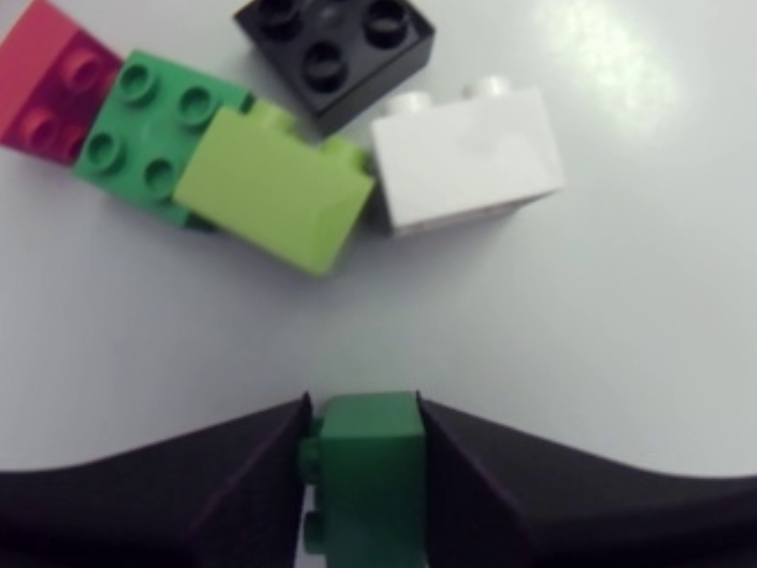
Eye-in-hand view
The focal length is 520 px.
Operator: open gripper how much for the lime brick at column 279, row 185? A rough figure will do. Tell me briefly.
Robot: roughly 2 centimeters
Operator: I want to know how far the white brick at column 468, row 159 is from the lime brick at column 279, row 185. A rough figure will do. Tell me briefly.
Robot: The distance is about 3 centimeters.
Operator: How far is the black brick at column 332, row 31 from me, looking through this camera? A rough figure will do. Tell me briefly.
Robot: About 10 centimeters from the camera.
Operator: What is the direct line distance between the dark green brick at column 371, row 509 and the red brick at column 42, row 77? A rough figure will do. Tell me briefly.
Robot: The distance is about 11 centimeters.
